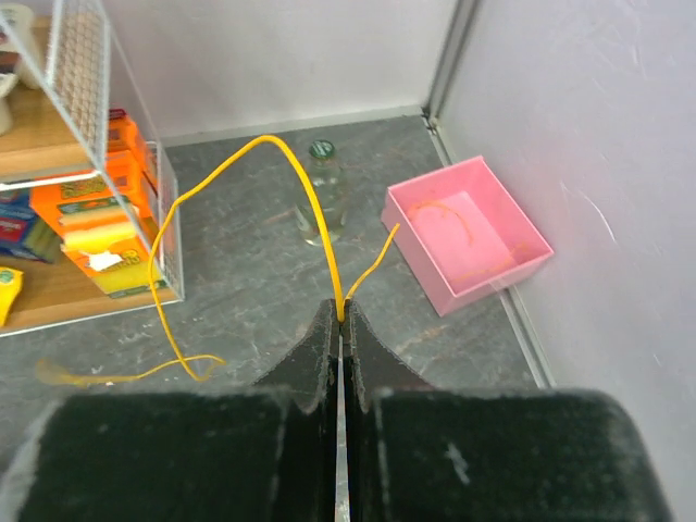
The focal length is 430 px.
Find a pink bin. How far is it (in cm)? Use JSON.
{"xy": [468, 241], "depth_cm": 60.5}
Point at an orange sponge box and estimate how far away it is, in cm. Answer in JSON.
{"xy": [61, 203], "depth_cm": 42.8}
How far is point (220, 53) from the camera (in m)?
0.582
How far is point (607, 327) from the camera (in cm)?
46.3
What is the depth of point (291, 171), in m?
0.648
